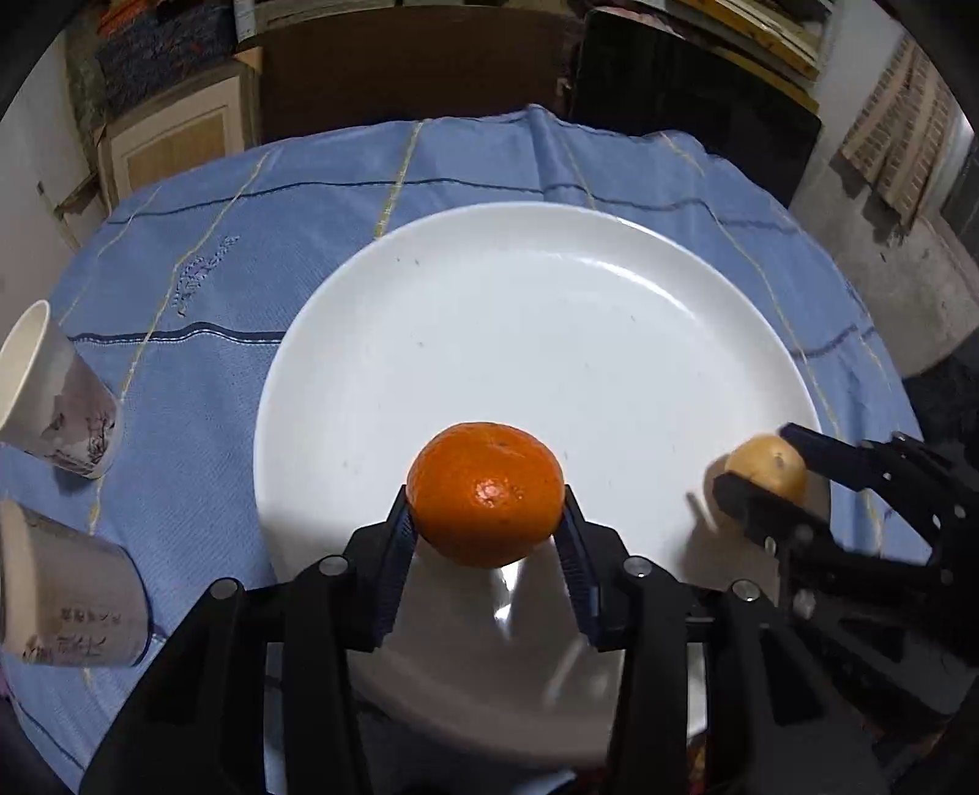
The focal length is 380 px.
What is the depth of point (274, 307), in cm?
18.5
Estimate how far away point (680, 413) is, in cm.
16.7
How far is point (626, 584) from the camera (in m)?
0.068
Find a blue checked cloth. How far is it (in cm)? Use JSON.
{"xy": [202, 294], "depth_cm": 18.4}
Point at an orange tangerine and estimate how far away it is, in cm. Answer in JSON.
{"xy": [487, 493], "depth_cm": 8.8}
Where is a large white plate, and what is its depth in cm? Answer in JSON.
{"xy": [551, 318], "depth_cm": 18.7}
